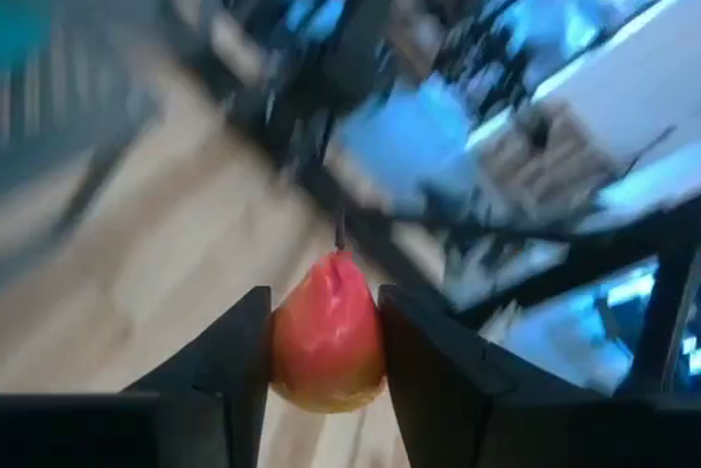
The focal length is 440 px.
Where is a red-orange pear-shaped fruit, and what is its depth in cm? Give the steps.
Pixel: (328, 338)
Opposite edges: (328, 254), (328, 411)
Span in pixels = 411 - 254 = 157 px
Physical span ≈ 3.4 cm
Distance from the camera = focal length * physical span / span in pixels = 440 * 3.4 / 157 = 9.5 cm
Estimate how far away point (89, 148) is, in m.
0.19
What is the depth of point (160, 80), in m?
0.47
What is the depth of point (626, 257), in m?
0.47
